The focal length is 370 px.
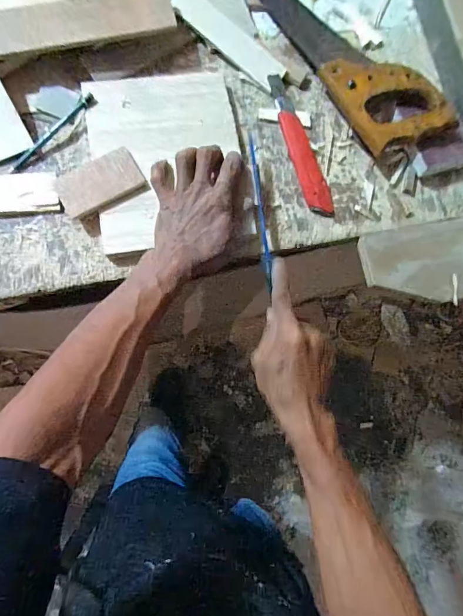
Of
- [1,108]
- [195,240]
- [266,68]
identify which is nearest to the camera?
[195,240]

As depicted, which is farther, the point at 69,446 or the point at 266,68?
the point at 266,68

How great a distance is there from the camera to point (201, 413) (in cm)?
123.8

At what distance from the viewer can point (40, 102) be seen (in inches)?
17.41

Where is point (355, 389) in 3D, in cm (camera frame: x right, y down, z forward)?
(43.3, 28.5, 129.3)

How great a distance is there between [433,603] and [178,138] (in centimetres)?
159.0

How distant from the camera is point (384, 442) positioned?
128.3cm

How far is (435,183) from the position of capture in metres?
0.49

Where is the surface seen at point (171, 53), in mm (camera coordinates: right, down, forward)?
(-77, -325, 474)

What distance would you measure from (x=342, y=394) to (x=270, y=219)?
99.4 cm

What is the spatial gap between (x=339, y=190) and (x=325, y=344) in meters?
0.92

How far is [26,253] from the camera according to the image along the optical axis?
0.42 metres

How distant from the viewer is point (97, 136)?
431mm

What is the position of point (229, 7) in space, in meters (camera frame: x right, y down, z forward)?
(-0.003, -0.388, 0.479)

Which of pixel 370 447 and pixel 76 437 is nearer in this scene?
pixel 76 437

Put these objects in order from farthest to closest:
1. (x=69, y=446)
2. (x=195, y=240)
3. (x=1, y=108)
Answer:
1. (x=1, y=108)
2. (x=195, y=240)
3. (x=69, y=446)

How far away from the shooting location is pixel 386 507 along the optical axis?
1241 millimetres

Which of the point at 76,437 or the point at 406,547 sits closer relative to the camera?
the point at 76,437

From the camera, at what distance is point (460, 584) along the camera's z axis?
124.7 cm

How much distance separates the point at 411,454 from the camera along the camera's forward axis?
1.29 metres

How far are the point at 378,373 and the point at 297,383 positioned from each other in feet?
3.53

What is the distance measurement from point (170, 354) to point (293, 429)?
0.92 meters

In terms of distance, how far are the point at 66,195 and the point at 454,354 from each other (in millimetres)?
1385
